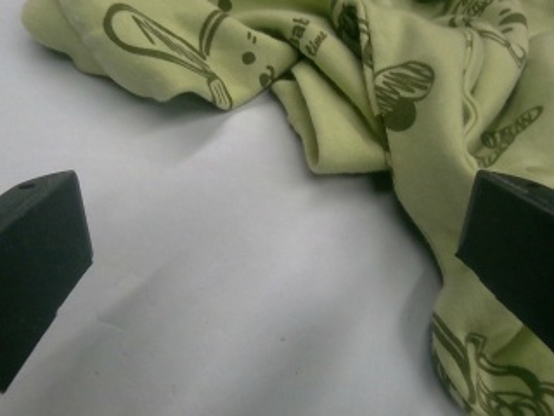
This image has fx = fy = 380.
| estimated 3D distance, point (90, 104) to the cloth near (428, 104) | 12 centimetres |
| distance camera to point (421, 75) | 13 centimetres |
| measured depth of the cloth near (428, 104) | 13 centimetres |
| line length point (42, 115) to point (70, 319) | 8 centimetres |
